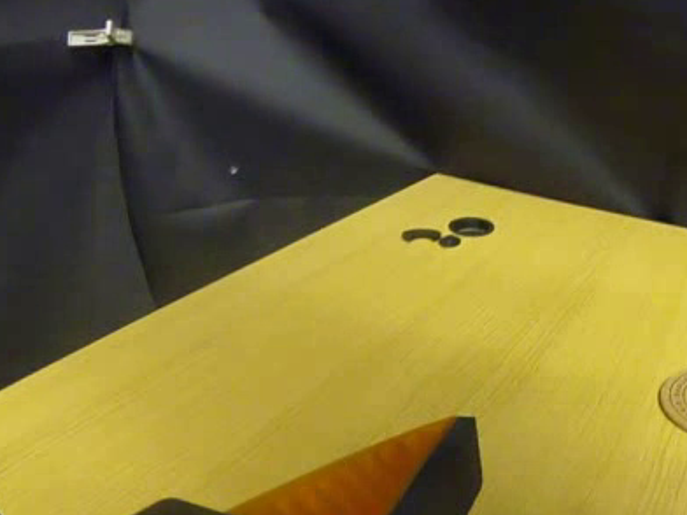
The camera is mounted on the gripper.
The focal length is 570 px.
<question>Is it the point at [384, 214] or the point at [407, 345] that's farther from the camera?</question>
<answer>The point at [384, 214].</answer>
<question>Distance of the point at [314, 454] from camera < 14 centimeters?</question>
<answer>No.</answer>
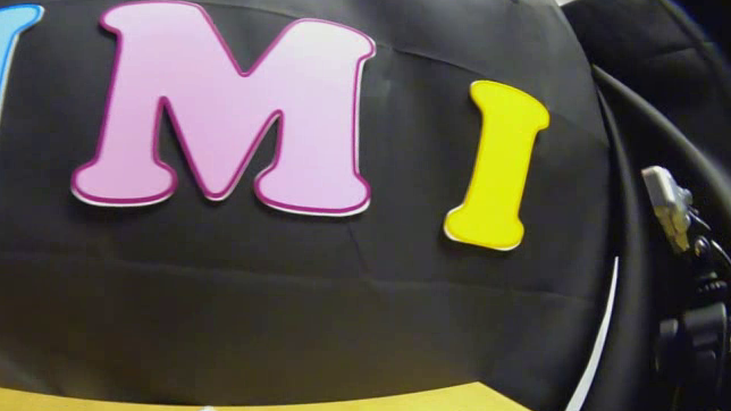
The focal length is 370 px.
<question>Is it the point at [85, 122] or the point at [337, 8] that's farther from the camera?</question>
<answer>The point at [337, 8].</answer>
<question>Distance of the point at [156, 325] from camera < 16 centimeters?</question>
<answer>No.</answer>
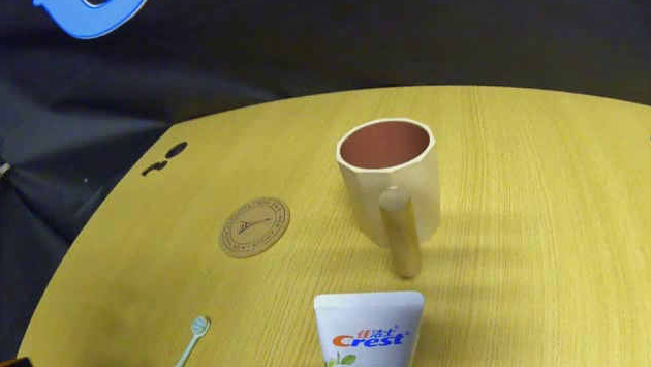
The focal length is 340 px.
<question>Is it the point at [125, 176] or the point at [275, 215] that's farther from the camera?</question>
<answer>The point at [125, 176].</answer>
<question>Distance of the point at [253, 117] from camera < 30 centimeters?</question>
<answer>No.</answer>
